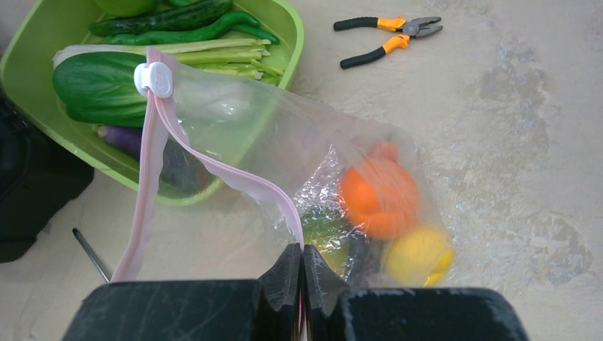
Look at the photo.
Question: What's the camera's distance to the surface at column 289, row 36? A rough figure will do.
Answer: Roughly 16 inches.

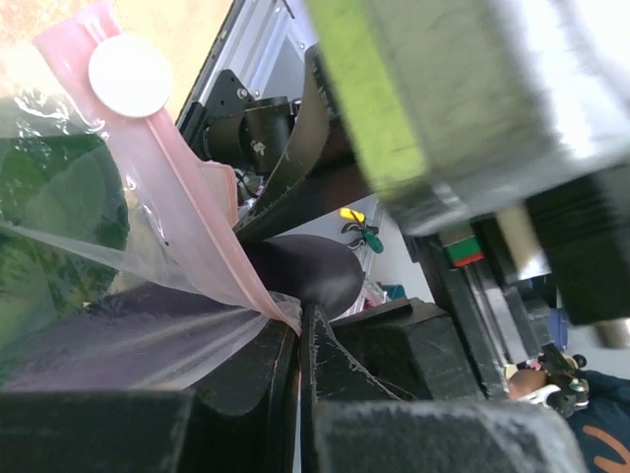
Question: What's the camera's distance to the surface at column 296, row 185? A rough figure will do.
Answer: Roughly 6 inches.

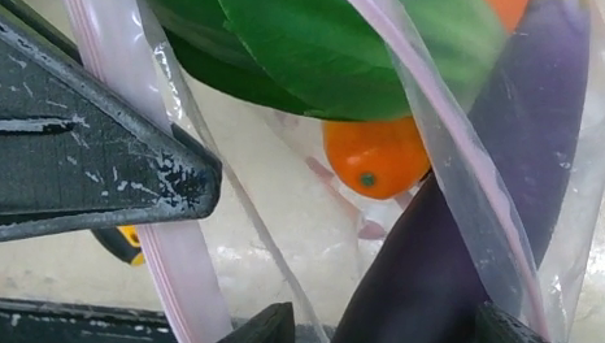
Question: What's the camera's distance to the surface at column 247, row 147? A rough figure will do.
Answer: Roughly 17 inches.

